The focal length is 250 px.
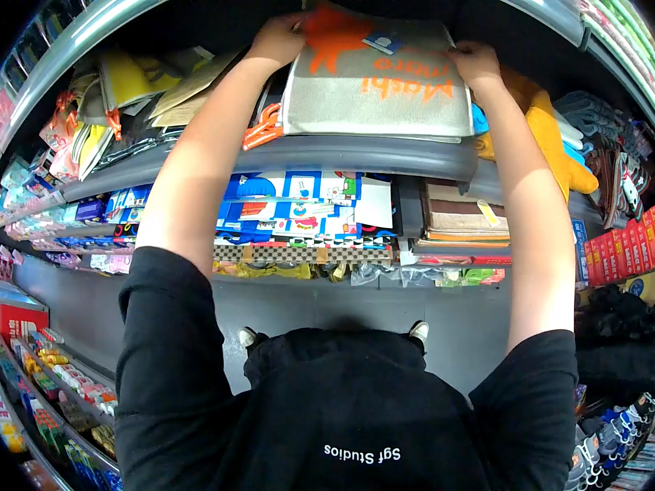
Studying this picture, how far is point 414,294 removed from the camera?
1.196 meters

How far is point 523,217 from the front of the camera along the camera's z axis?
0.202 m

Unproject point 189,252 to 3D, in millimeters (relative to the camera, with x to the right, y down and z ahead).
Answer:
(-119, 5, 194)

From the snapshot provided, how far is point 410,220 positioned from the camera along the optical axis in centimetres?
80.0

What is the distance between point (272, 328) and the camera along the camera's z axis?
131.7 centimetres

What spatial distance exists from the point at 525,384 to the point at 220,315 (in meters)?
1.403

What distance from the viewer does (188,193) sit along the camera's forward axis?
192 millimetres

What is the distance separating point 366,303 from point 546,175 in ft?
3.596

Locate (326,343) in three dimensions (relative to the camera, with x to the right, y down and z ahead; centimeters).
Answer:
(-0.3, 18.2, 44.4)

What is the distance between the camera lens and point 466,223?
57.5cm

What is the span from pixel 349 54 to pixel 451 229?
468mm

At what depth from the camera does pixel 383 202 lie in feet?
1.748

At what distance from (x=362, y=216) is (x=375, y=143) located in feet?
0.571

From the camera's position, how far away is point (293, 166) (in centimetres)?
44.0

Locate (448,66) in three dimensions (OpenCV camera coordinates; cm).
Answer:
(17.1, -26.4, 26.6)

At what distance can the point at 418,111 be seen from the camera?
11.23 inches

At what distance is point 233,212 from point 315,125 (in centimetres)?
32.6
